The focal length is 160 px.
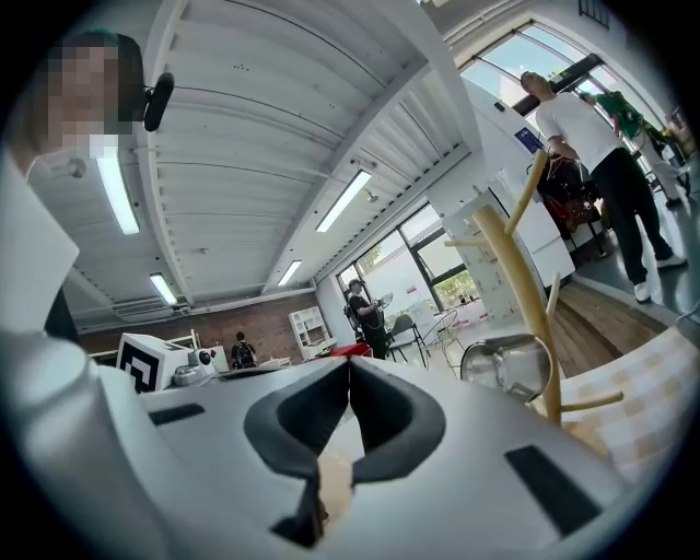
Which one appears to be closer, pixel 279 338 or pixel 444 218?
pixel 444 218

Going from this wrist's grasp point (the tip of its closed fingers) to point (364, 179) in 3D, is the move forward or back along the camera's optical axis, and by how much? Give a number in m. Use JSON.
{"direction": "forward", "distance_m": 1.786}

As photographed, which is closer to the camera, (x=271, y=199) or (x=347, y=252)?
(x=271, y=199)

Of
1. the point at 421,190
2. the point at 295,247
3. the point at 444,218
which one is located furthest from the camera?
the point at 295,247

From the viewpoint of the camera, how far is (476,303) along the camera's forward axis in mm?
2300

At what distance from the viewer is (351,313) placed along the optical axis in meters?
2.557

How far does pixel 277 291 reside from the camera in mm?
4846

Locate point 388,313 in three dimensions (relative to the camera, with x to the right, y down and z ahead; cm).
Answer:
(104.4, 92.5, 415.3)

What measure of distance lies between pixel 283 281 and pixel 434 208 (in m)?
3.699

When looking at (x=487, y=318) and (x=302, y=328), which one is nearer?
(x=487, y=318)

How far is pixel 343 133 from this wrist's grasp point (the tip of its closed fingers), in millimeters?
2222

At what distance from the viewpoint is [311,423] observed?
74 millimetres

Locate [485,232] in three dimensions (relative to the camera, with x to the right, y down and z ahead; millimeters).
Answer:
(123, -41, 121)

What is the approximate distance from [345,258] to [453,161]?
3.370 metres

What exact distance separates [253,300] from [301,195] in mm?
3414

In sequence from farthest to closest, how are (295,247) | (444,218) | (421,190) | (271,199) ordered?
1. (295,247)
2. (421,190)
3. (444,218)
4. (271,199)

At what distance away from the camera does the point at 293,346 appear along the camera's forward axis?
4.564m

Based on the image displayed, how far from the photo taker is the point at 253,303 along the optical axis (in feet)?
14.460

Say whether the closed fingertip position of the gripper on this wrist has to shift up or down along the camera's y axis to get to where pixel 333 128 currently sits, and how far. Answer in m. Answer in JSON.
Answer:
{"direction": "up", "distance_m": 1.679}

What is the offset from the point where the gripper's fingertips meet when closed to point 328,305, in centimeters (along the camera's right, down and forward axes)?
(-63.2, 85.1, 514.2)

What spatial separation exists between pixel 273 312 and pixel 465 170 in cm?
578.8

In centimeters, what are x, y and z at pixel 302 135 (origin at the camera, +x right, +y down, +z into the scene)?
(-48.5, -150.4, 138.6)

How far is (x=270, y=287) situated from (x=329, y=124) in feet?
13.783

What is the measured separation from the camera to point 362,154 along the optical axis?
6.276ft

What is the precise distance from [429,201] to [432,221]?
17.60 inches

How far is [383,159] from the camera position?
6.885ft

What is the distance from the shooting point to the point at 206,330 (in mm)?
3388
